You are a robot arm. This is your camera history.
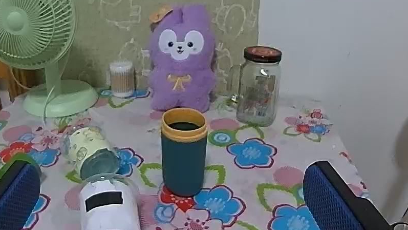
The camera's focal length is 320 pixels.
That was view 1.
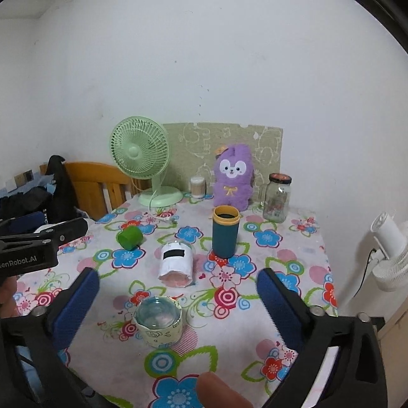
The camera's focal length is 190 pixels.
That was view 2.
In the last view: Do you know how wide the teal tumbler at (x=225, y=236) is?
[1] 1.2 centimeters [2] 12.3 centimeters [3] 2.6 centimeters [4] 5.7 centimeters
4
